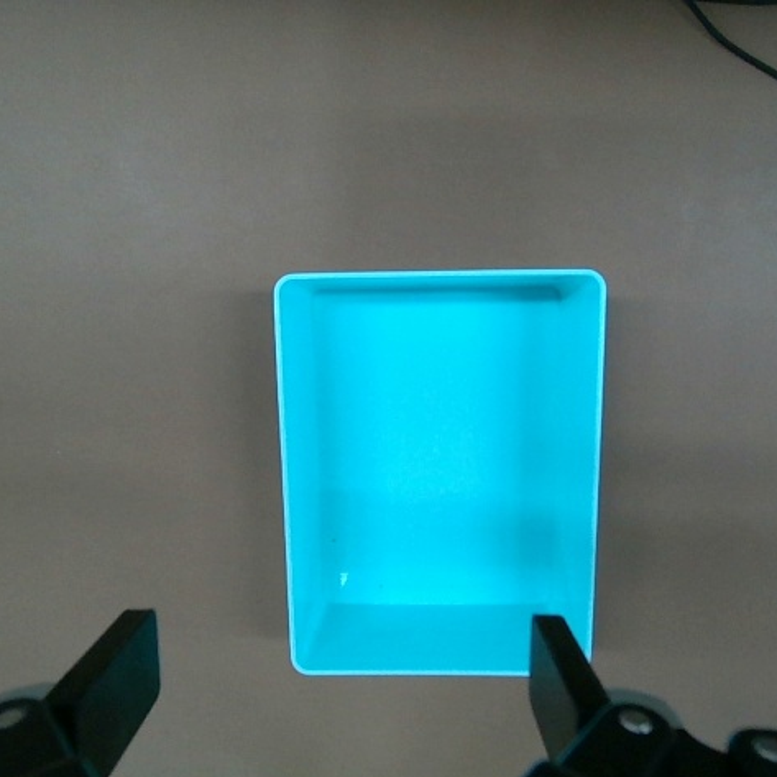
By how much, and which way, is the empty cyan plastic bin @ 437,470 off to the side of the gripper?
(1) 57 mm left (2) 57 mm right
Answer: 2
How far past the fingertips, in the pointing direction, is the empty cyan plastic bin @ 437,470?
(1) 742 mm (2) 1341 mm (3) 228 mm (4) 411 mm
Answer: 4
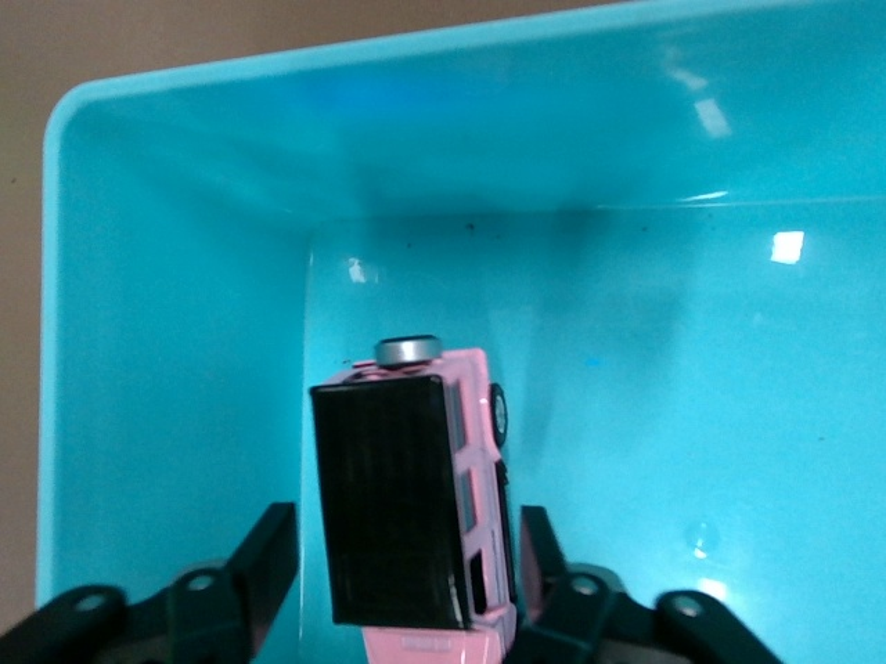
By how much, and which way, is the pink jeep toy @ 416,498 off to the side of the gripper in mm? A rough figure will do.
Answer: 3 mm right
